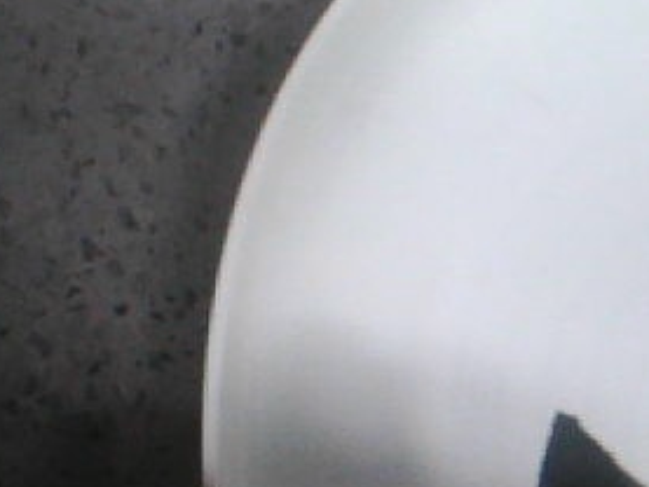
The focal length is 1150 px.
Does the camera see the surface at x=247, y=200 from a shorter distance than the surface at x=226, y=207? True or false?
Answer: True
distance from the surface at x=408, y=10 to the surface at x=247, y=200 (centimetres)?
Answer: 4.0 cm
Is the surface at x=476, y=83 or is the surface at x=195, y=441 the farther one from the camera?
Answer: The surface at x=476, y=83
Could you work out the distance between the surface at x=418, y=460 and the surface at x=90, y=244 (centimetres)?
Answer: 5.5 cm
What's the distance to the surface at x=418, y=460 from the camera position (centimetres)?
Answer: 16.2 cm
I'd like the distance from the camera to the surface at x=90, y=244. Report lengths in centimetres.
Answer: 15.0 cm
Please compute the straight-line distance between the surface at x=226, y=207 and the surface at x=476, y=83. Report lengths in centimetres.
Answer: 4.3 cm
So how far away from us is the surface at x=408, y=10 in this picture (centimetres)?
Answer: 15.9 cm
